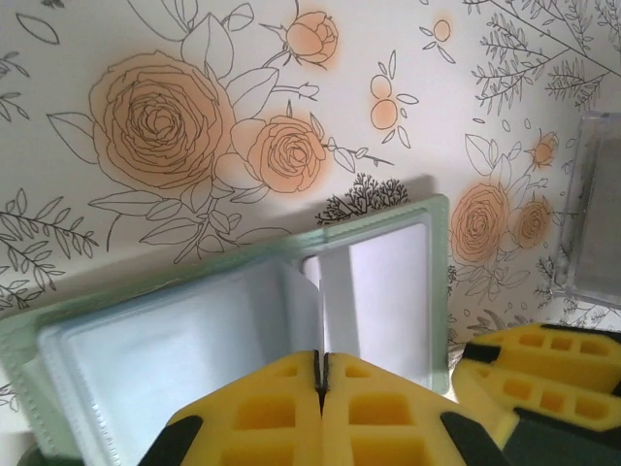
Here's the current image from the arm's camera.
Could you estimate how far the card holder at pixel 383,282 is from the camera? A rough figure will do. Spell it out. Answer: Sixteen centimetres
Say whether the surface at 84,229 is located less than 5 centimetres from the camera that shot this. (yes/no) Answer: No
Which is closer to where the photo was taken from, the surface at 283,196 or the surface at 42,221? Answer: The surface at 42,221
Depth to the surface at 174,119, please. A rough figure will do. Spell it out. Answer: Eleven centimetres
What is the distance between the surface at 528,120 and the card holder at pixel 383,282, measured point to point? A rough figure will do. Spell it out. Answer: Eleven centimetres
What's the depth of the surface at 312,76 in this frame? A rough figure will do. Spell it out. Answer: Thirteen centimetres
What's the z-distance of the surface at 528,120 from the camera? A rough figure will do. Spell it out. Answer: Eighteen centimetres
